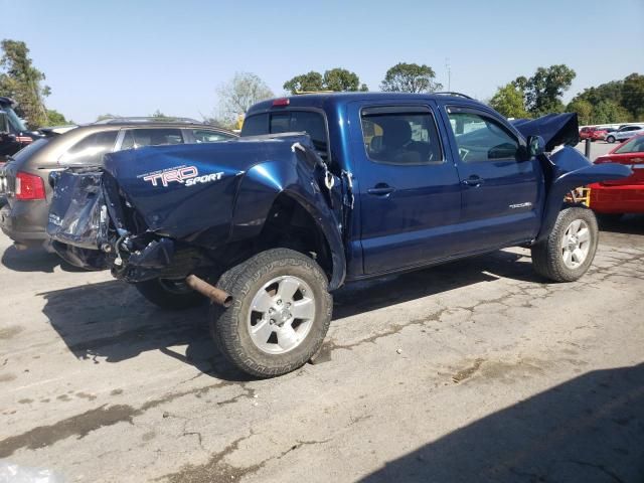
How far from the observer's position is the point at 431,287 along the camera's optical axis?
18.0ft

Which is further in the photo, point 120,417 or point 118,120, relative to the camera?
point 118,120

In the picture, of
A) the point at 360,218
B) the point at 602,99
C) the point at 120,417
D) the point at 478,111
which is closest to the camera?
the point at 120,417

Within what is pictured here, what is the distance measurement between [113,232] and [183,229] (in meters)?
0.56

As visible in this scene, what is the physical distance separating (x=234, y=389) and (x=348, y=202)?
4.99 ft

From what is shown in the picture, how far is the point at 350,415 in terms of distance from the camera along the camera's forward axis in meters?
3.11

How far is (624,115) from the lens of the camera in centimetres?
6144

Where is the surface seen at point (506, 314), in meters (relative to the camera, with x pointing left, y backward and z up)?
(-1.64, -4.68, -0.65)

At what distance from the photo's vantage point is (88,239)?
11.1ft

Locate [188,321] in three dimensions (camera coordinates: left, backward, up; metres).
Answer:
(1.17, -4.63, -0.70)

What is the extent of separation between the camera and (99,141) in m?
6.27

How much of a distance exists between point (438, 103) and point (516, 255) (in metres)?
3.04

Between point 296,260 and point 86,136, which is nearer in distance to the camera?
point 296,260

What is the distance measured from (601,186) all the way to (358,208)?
5851 mm

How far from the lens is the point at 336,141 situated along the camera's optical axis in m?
3.87

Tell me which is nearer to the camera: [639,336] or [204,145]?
[204,145]

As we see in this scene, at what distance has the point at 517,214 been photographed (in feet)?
16.5

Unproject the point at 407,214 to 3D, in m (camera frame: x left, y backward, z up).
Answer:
(-0.67, -4.16, 0.21)

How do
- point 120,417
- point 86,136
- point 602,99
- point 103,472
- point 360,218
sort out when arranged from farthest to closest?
point 602,99
point 86,136
point 360,218
point 120,417
point 103,472

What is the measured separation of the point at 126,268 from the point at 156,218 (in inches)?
16.4

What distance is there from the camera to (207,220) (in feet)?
10.4

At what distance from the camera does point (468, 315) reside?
184 inches

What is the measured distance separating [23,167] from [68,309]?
198cm
